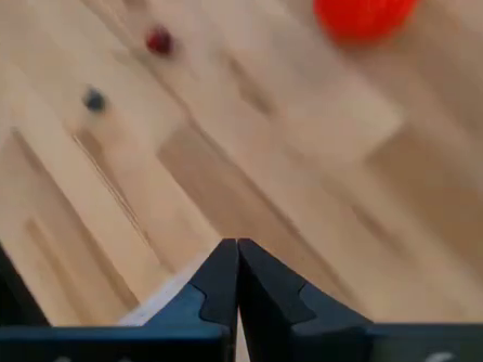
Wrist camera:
<question>how do i move the hand so it points straight at the red tomato seen at (360, 18), left/right and up/down
(in inches) A rough figure will do. Spell it out.</question>
<answer>Right three inches and up three inches.</answer>
<question>how much further forward from fingertips to the red tomato seen at (360, 18)
(in inches) A rough figure will do. Spell it out.</question>
<answer>Four inches.</answer>
